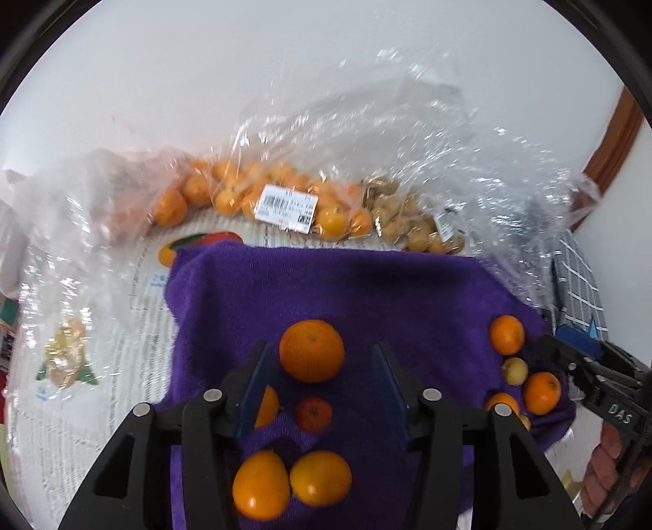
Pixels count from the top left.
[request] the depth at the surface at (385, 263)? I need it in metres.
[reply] 0.202 metres
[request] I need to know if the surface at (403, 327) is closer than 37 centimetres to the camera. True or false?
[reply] True
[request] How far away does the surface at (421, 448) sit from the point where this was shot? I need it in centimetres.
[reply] 6.0 centimetres
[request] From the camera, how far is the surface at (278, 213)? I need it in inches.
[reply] 9.1 inches
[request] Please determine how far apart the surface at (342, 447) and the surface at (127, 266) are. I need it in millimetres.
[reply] 224 millimetres
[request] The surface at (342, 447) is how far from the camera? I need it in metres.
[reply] 0.136 metres
